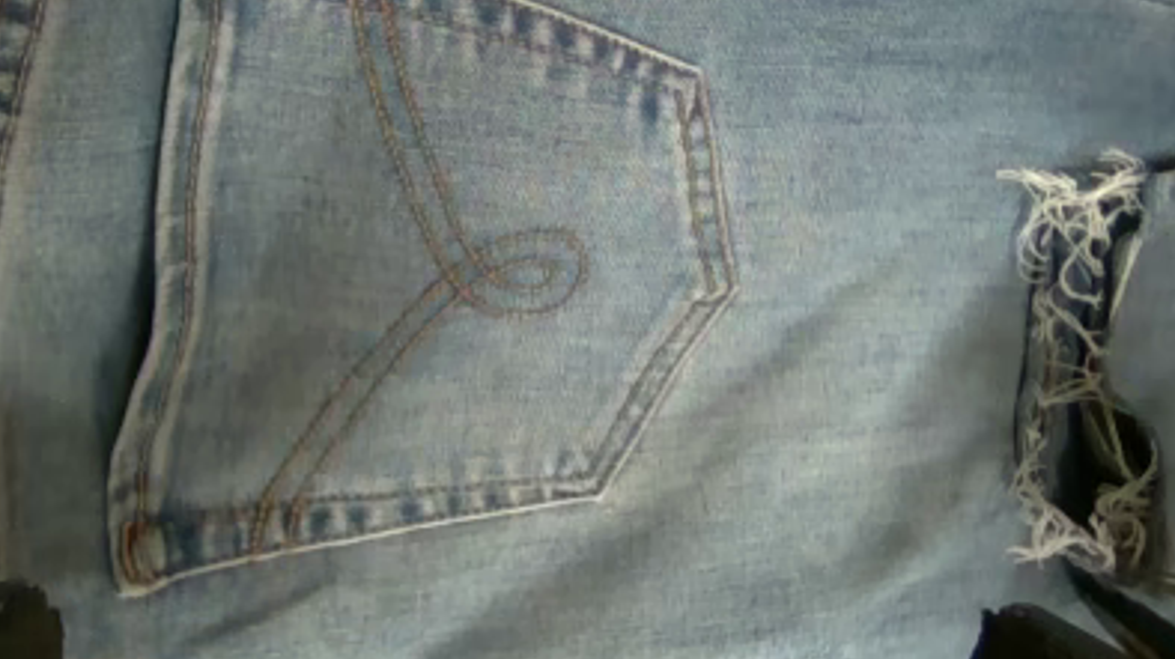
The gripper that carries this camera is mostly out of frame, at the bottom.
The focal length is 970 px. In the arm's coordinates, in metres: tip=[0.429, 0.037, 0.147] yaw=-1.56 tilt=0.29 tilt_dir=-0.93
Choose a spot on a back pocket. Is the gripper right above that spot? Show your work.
Back pocket: at (416, 266)
Spot straight below the gripper: (375, 279)
Error right in the picture ≈ 0.010 m
Error up in the picture ≈ 0.002 m
Picture right, in the arm's axes = (cos(yaw), sin(yaw)) = (cos(-1.56), sin(-1.56)) = (0.011, -1.000)
Picture up, in the arm's axes = (-sin(yaw), cos(yaw)) = (1.000, 0.011)
Move = error right · picture right + error up · picture up = 0.010 · (0.011, -1.000) + 0.002 · (1.000, 0.011) = (0.002, -0.010) m
New position = tip + move = (0.429, 0.037) + (0.002, -0.010) = (0.431, 0.027) m
Distance to move = √(0.002² + (-0.010)²) = 0.010 m
Lined up (within 0.02 m)? 0.010 < 0.02, so yes
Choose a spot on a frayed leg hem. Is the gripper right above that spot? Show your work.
Frayed leg hem: at (1072, 368)
Spot straight below the gripper: (375, 279)
Error right in the picture ≈ 0.211 m
Error up in the picture ≈ -0.041 m
Picture right, in the arm's axes = (cos(yaw), sin(yaw)) = (cos(-1.56), sin(-1.56)) = (0.011, -1.000)
Picture up, in the arm's axes = (-sin(yaw), cos(yaw)) = (1.000, 0.011)
Move = error right · picture right + error up · picture up = 0.211 · (0.011, -1.000) + (-0.041) · (1.000, 0.011) = (-0.039, -0.211) m
New position = tip + move = (0.429, 0.037) + (-0.039, -0.211) = (0.390, -0.174) m
Distance to move = √((-0.039)² + (-0.211)²) = 0.215 m
Lined up (within 0.02 m)? 0.215 ≥ 0.02, so no
